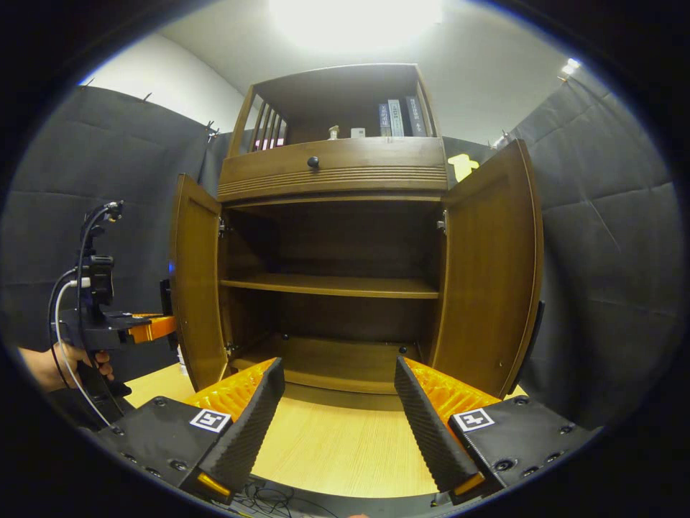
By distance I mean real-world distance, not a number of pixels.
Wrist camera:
> How far is it from point (x=394, y=411) over to point (x=364, y=426)?
10.2 centimetres
> What's the as-the-crow-flies distance from point (x=228, y=326) to point (x=463, y=157)?
164.4 centimetres
> At what distance from the camera does point (x=356, y=202) appear?
49.9 centimetres
> Where along the depth axis is point (x=364, y=426), counting from the camera?
42.9 centimetres
